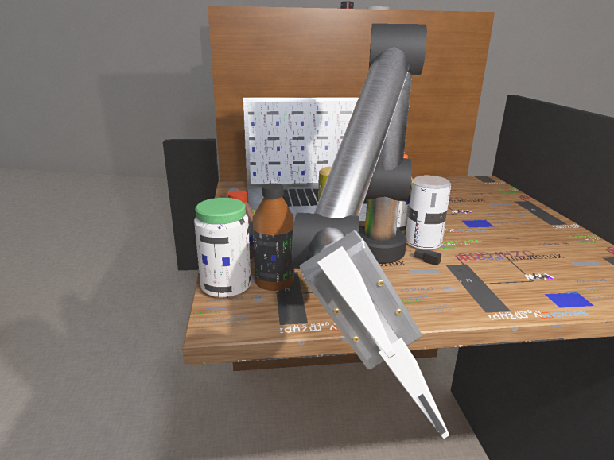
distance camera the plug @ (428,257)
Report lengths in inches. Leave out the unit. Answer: 29
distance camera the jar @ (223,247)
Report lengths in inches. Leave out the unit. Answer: 24
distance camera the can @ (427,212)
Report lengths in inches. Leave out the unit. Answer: 30
